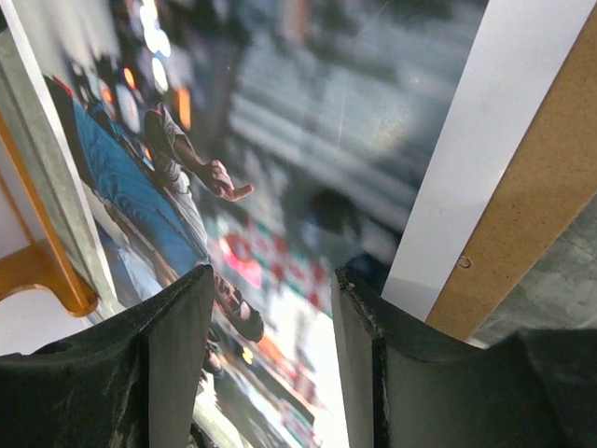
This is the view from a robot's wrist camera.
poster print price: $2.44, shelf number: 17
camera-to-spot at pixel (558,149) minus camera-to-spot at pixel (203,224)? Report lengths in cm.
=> -12.9 cm
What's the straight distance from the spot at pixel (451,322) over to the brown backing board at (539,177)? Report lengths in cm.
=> 5.6 cm
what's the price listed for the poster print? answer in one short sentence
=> the poster print is listed at $2.44.
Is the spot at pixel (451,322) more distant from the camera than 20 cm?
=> no
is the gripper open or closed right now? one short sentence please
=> the gripper is open, with a gap between its two black fingers.
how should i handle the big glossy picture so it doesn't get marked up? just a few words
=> hold it by the edges
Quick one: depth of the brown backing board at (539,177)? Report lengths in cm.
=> 8.9 cm
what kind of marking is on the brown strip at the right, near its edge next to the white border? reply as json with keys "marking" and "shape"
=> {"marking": "small dark mark", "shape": "roundish"}
